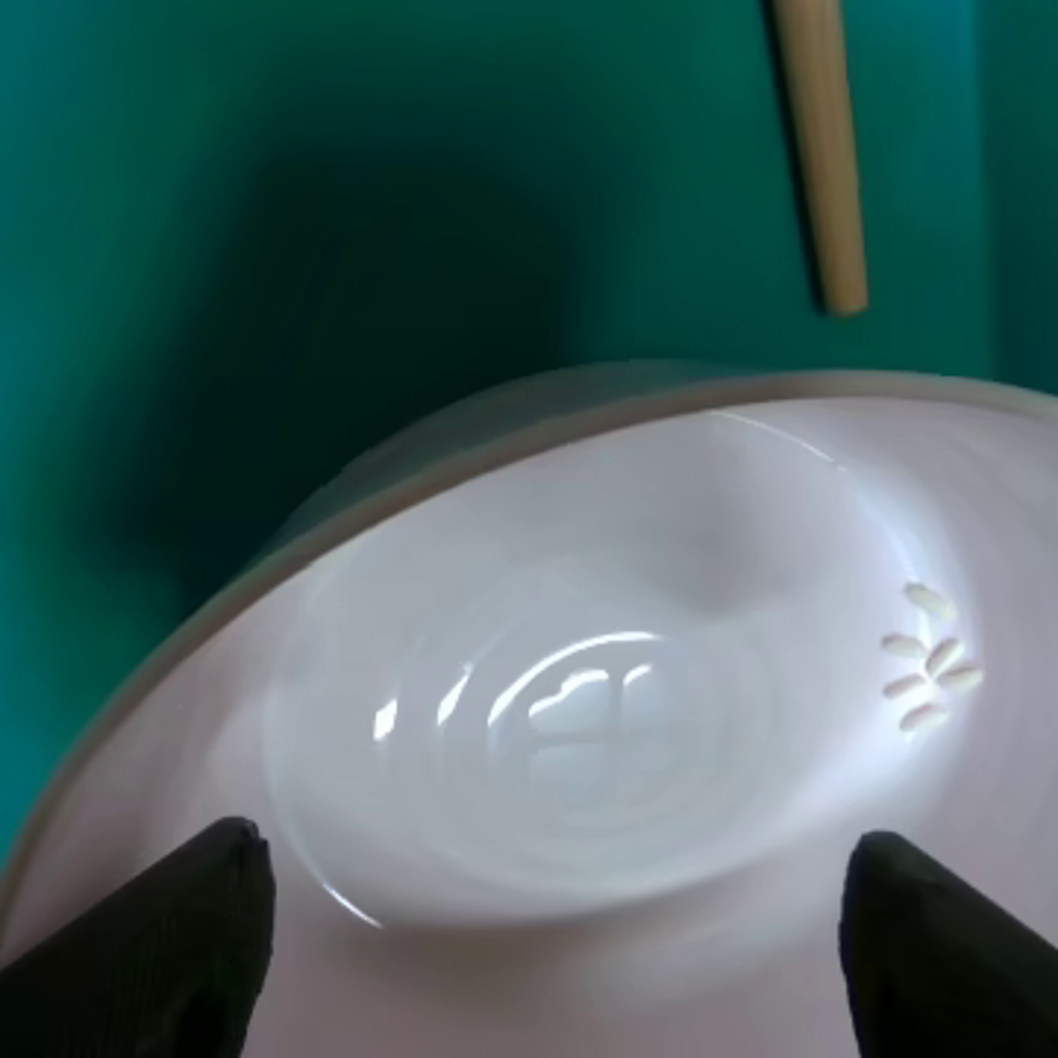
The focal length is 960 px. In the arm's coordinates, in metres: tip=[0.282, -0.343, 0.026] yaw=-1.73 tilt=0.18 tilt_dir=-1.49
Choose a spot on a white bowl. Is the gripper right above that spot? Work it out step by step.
White bowl: pixel (618, 692)
Spot straight below the gripper: (512, 697)
Offset right in the image ≈ 0.014 m
Offset up in the image ≈ -0.001 m
Image right, in the arm's axes = (cos(yaw), sin(yaw)) = (cos(-1.73), sin(-1.73)) = (-0.159, -0.987)
Image up, in the arm's axes = (-sin(yaw), cos(yaw)) = (0.987, -0.159)
Move = offset right · image right + offset up · image up = 0.014 · (-0.159, -0.987) + (-0.001) · (0.987, -0.159) = (-0.003, -0.014) m
Target = tip + move = (0.282, -0.343) + (-0.003, -0.014) = (0.279, -0.357) m
Distance to move = √((-0.003)² + (-0.014)²) = 0.014 m
Lined up (within 0.02 m)? 0.014 < 0.02, so yes
